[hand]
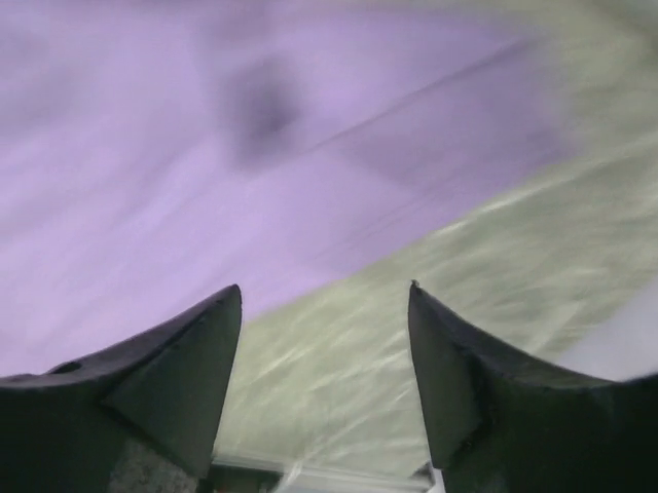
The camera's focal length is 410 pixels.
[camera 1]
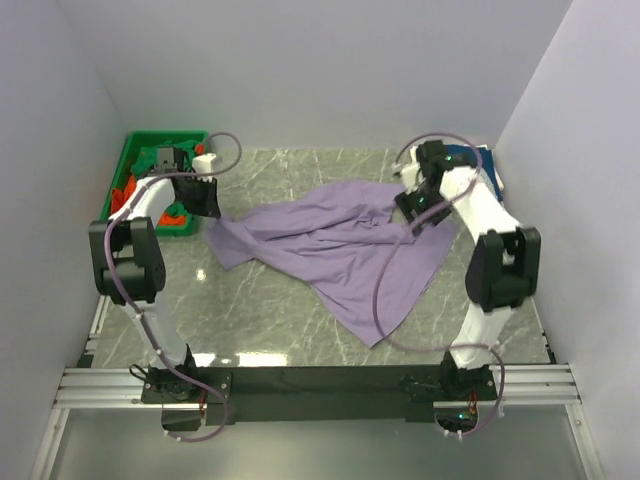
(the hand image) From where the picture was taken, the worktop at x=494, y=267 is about 28 cm away.
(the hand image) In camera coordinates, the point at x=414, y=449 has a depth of 45 cm.
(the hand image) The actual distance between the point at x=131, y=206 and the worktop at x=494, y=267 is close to 24 cm.
